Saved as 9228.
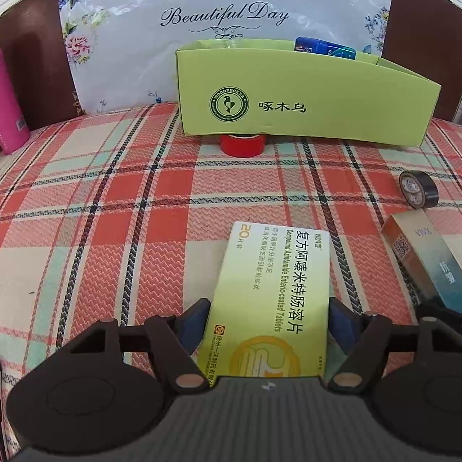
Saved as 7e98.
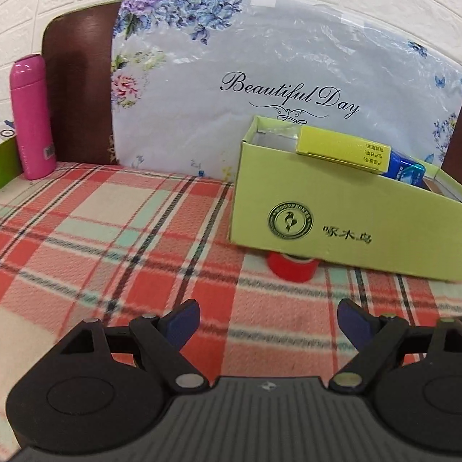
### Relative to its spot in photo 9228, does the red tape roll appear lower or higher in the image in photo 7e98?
Lower.

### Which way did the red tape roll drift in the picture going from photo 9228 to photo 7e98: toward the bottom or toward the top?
Toward the bottom.

